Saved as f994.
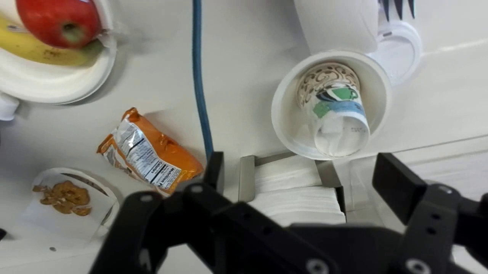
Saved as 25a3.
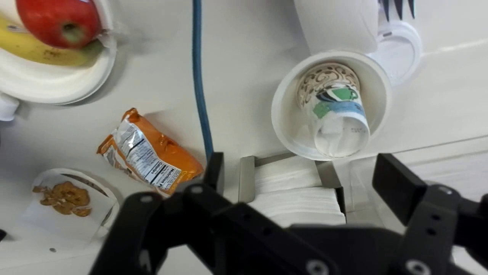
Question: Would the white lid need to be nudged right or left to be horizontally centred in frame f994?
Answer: right

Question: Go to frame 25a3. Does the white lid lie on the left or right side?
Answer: left

